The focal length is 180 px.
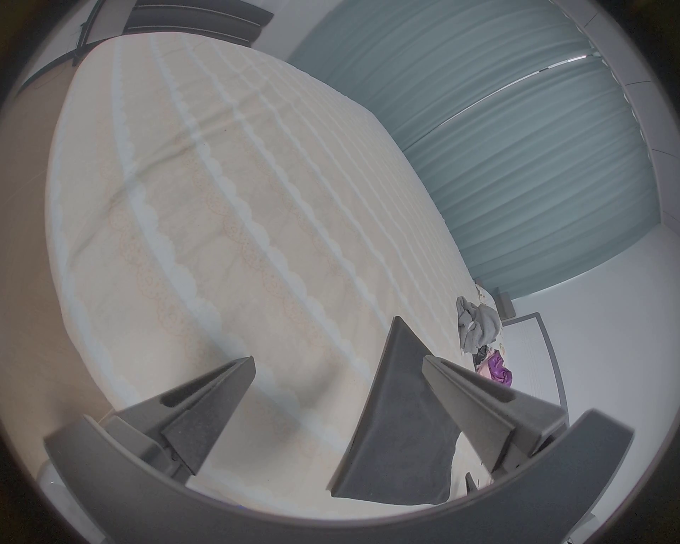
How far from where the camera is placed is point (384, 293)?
263mm

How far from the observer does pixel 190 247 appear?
0.360 ft

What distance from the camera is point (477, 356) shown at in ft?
1.817

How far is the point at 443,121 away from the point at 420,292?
4.896 feet

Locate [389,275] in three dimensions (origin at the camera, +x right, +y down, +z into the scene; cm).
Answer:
(8.2, 0.4, 29.2)

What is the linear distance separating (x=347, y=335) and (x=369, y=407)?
0.263 feet

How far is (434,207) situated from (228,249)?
1.178 metres

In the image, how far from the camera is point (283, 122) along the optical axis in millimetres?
244

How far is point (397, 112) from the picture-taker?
1.139m

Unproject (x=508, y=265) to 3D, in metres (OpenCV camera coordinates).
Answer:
(1.525, -0.061, 1.285)

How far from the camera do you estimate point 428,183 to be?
132.6cm

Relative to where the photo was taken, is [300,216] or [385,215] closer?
[300,216]

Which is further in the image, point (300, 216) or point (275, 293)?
point (300, 216)

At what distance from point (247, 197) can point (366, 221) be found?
0.644 feet

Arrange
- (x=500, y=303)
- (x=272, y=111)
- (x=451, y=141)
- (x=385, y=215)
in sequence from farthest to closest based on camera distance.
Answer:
(x=500, y=303) → (x=451, y=141) → (x=385, y=215) → (x=272, y=111)

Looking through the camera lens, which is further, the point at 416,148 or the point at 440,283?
the point at 416,148

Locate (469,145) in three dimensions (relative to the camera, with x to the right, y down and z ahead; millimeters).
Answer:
(977, -957, 1026)

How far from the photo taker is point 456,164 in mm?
1144

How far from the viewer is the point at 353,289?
0.219 m

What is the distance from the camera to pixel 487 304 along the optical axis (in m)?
1.047

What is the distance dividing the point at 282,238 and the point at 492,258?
5.999 feet

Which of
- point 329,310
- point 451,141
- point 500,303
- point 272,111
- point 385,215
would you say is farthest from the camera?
point 500,303

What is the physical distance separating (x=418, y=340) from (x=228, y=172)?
33.5 centimetres
